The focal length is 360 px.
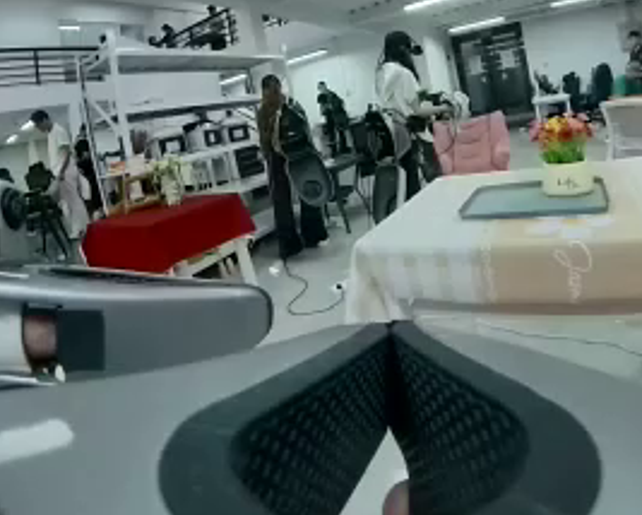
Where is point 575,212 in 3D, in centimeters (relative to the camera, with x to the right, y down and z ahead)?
(51.7, -6.6, 63.3)

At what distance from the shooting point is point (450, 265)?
2.309 ft

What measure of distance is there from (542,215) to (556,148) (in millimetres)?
191

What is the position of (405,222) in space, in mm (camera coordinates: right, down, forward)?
(205, -81, 881)

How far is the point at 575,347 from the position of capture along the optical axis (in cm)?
131.8

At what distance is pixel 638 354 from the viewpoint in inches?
43.71

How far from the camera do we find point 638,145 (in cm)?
182.4

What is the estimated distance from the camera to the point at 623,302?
53.9cm

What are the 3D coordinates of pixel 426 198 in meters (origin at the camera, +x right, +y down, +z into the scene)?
(0.307, -0.165, 1.027)

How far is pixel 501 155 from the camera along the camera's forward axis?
2.488 meters

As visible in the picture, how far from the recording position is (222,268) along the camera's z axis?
3154 mm

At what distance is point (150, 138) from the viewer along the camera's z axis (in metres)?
2.703

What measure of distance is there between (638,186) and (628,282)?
32.1cm

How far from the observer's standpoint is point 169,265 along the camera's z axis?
1.979 meters
